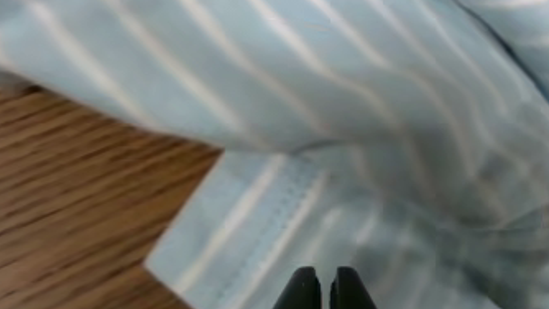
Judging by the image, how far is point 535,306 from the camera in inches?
4.98

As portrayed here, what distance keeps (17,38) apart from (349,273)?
6.8 cm

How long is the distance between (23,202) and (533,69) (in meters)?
0.115

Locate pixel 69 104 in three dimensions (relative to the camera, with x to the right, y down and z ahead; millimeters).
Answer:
(-45, -12, 124)

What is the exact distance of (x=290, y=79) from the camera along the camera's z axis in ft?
0.317

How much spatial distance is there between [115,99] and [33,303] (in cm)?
5.1

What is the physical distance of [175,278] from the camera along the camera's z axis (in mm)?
121

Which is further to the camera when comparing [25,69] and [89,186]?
[89,186]

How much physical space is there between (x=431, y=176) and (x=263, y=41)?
43 millimetres

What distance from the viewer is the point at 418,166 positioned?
0.106 meters

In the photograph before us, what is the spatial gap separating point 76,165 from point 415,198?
0.241ft

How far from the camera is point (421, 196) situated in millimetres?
110

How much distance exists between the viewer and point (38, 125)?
4.80 inches

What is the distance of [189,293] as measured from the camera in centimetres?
12.1

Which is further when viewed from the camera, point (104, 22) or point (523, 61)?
point (523, 61)

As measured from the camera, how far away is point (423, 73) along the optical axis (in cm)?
10.2

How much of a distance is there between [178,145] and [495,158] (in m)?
0.070

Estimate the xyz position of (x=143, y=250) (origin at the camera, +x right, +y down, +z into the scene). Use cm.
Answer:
(-2.8, 2.1, 12.2)

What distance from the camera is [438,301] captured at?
12.6 centimetres

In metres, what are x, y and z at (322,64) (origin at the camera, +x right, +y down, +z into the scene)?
(0.009, -0.017, 0.098)

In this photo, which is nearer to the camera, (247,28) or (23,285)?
(247,28)
